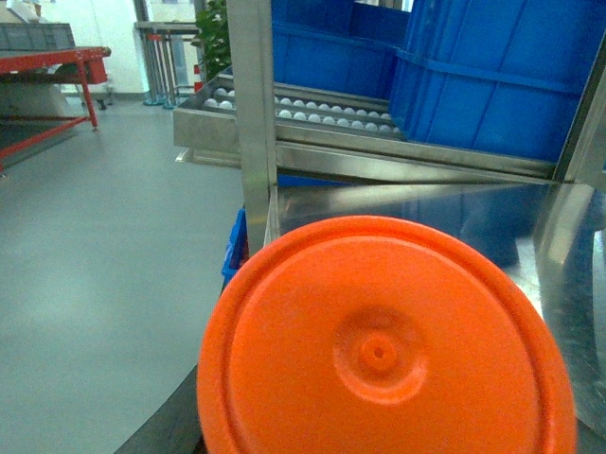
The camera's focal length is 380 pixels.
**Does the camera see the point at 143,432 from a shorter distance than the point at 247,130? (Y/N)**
Y

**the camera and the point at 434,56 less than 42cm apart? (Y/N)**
N

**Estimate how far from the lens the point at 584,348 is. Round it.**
Estimated at 38cm.

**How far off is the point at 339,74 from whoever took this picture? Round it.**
Its depth is about 117cm.

